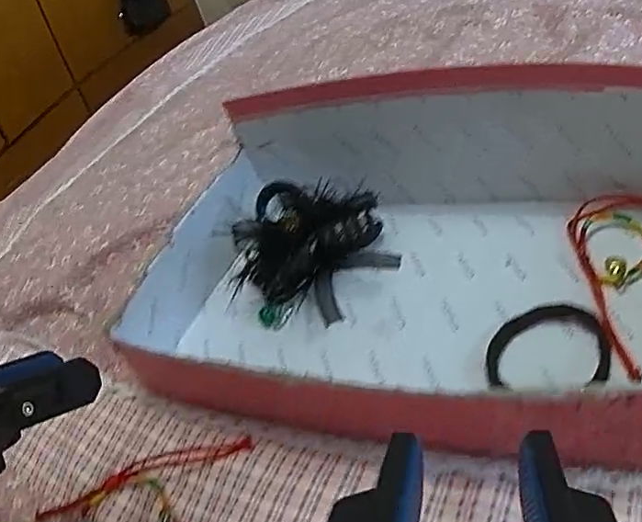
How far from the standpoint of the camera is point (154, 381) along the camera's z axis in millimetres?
280

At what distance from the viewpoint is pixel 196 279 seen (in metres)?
0.338

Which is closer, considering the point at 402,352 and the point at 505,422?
the point at 505,422

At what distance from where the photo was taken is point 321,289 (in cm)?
30.6

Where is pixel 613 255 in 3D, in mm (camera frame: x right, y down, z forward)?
(141, -4, 248)

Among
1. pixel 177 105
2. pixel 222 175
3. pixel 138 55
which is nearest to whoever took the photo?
pixel 222 175

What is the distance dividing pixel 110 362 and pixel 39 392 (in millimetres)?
148

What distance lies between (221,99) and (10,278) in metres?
0.300

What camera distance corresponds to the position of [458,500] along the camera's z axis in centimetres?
19.2

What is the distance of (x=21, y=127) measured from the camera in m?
1.810

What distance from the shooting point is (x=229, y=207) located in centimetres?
36.1

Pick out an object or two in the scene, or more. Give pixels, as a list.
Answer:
- black hair band (548,357)

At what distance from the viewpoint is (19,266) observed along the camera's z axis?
1.620ft

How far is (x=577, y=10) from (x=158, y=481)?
1.792 feet

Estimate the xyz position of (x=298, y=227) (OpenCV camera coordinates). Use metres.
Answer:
(-0.012, -0.018, 0.298)

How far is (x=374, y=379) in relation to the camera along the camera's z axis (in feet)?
0.818

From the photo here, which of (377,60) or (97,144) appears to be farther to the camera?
(97,144)

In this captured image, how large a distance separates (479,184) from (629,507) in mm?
203
